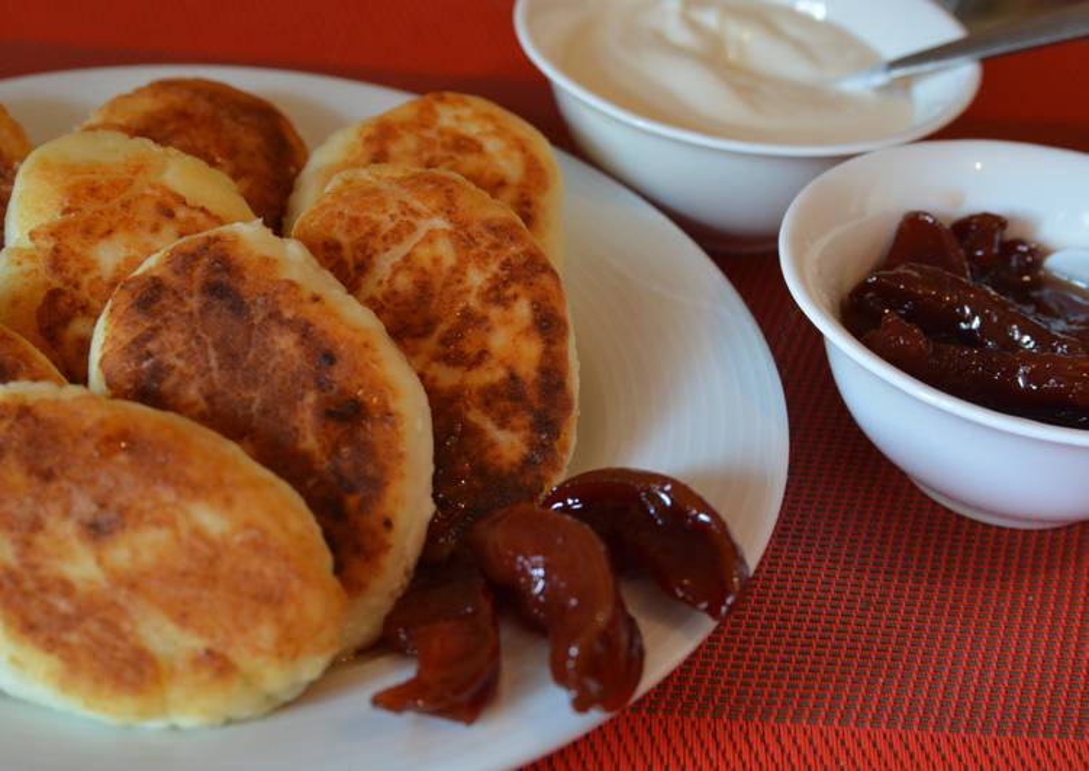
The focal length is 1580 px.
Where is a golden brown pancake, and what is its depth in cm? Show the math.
Location: (286, 392)
Edge pixels: (161, 252), (422, 545)
Size in pixels = sqrt((422 - 161)^2 + (545 - 252)^2) = 392 px
Real size ≈ 7.6 cm
Depth = focal length * real size / size in pixels = 1580 * 7.6 / 392 = 30.6 cm
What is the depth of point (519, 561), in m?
0.292
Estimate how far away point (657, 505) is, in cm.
30.5
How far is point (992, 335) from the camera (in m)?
0.341
